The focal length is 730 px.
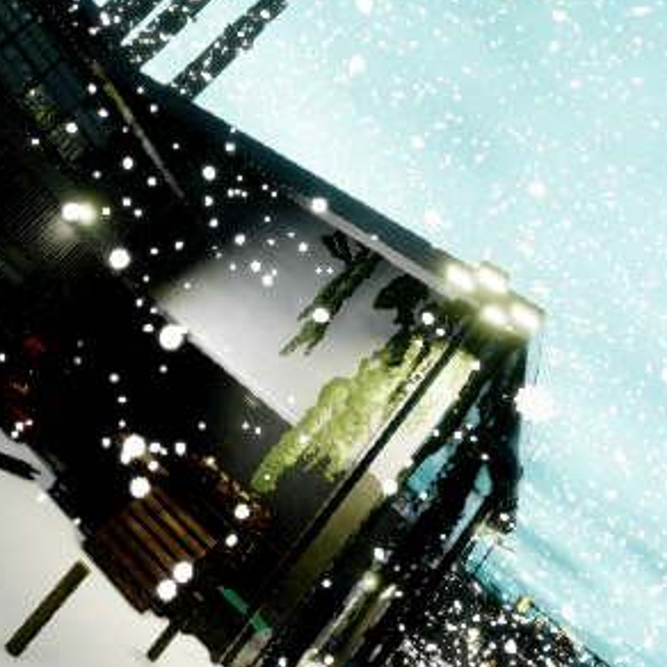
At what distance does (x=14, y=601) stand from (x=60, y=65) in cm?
1090

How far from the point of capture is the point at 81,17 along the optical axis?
125 ft

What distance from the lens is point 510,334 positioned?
63.0 feet

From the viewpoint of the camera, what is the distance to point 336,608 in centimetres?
2116

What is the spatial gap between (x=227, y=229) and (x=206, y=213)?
3.30 ft

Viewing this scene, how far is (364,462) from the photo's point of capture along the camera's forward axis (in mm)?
16367

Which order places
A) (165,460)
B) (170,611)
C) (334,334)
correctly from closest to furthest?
(170,611) → (334,334) → (165,460)

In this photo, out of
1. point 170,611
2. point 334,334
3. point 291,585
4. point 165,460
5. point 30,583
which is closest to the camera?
point 30,583

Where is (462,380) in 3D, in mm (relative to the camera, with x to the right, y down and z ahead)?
(3178, 987, 18613)

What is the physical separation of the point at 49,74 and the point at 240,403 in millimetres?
12449

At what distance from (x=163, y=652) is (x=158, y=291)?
1150cm

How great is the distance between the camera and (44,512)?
15.7 metres

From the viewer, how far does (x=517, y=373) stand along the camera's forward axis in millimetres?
21333

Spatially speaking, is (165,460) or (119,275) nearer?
(119,275)

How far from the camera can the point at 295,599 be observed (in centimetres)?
1751

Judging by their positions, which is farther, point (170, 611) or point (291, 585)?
point (291, 585)

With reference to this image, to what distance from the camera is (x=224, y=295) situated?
21.5 meters

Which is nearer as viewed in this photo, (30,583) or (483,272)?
(30,583)

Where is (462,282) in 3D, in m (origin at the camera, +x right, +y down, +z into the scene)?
(3.10, -1.38, 17.74)

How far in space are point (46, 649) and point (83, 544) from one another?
5.86 m

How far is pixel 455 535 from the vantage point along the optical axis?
35.7 meters

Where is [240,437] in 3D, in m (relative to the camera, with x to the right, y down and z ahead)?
(-2.98, 3.08, 24.01)

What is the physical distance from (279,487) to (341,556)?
18.6 feet
